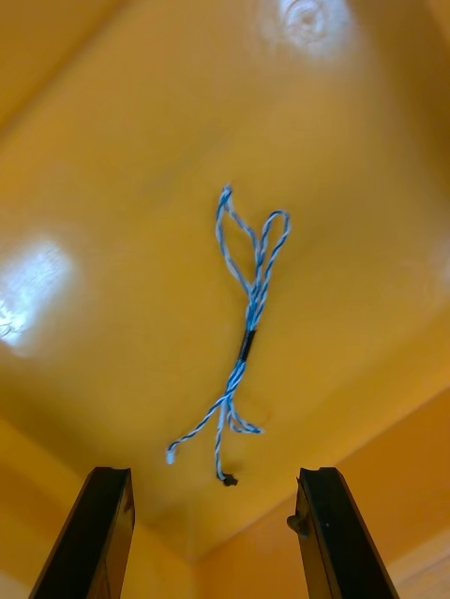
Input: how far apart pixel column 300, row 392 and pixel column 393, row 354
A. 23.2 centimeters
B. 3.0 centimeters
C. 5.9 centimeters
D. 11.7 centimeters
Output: C
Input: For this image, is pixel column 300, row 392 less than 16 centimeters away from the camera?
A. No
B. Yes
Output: A
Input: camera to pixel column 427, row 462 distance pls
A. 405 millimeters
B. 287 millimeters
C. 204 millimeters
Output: C
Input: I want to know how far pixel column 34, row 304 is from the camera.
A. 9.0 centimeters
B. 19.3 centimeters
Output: B
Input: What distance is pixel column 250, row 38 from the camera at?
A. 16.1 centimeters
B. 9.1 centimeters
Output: A
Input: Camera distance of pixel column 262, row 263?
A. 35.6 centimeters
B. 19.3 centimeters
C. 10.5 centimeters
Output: B
